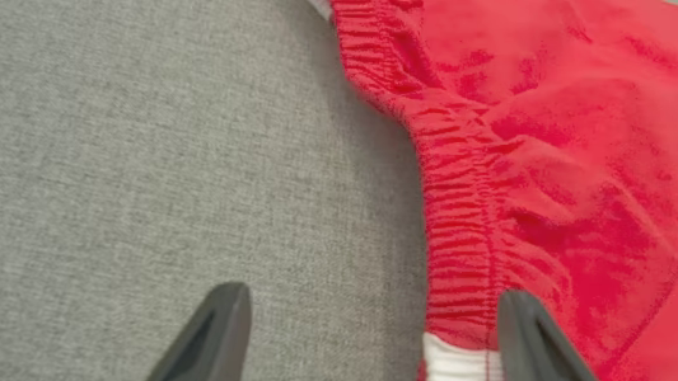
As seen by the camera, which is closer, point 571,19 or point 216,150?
point 216,150

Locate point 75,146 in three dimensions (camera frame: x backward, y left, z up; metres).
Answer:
(-0.165, 0.068, 0.011)

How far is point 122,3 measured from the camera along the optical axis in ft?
0.699

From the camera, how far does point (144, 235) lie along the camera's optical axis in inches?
5.99

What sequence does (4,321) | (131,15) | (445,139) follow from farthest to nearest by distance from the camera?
(131,15) > (445,139) > (4,321)

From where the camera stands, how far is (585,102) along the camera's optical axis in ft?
0.676

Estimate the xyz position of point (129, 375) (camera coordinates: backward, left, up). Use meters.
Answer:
(-0.129, 0.045, -0.039)

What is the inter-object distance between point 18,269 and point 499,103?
0.146 m

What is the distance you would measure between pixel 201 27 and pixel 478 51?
94mm

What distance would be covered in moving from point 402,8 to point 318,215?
82mm

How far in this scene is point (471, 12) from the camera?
0.235m

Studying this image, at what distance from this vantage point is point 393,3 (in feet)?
0.693

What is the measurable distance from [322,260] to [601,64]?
17.8 cm

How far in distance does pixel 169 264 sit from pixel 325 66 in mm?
100

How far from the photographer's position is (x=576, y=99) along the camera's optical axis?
20.6cm

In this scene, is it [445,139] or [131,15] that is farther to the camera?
[131,15]

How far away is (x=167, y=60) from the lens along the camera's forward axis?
19.9cm

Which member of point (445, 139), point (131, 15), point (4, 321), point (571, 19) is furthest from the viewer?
point (571, 19)

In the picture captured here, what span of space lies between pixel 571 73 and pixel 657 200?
8.6 centimetres

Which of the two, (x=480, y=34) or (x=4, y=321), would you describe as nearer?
(x=4, y=321)

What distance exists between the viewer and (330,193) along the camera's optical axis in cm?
17.9

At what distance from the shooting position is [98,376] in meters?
0.127

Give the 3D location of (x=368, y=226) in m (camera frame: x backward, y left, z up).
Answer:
(-0.174, -0.008, -0.010)
